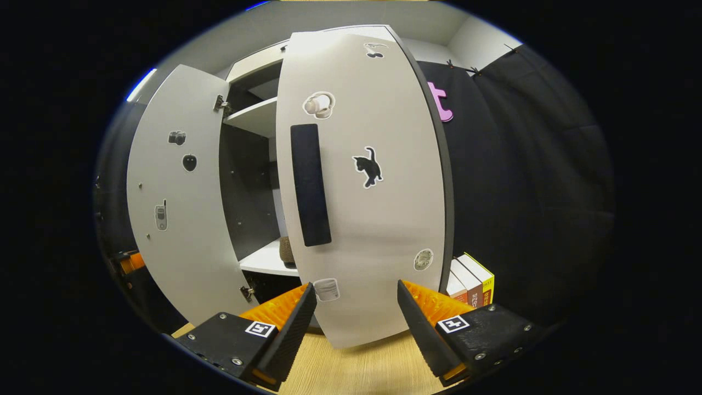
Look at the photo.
> How much deeper does the spot at (x=438, y=286) sit in the image than the spot at (x=398, y=181) (m)? A rough figure will do.
0.04 meters
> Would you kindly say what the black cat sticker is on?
The black cat sticker is on the pale cabinet door that has a long dark handle.
> Does the spot at (x=354, y=278) lie farther from the camera than the spot seen at (x=286, y=250)? Answer yes or no.
No
> What depth does the camera see the spot at (x=356, y=295) at (m)? A rough figure will do.
0.26 meters
> How far is the spot at (x=438, y=286) located from the spot seen at (x=286, y=250) (m)? A rough figure will do.
0.35 meters
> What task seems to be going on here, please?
It looks as though the gripper is being used to open or close the cabinet doors.
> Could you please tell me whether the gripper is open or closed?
The gripper is open, with a clear gap between its two fingers.
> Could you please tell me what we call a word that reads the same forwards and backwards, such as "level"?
Such a word is called a palindrome.
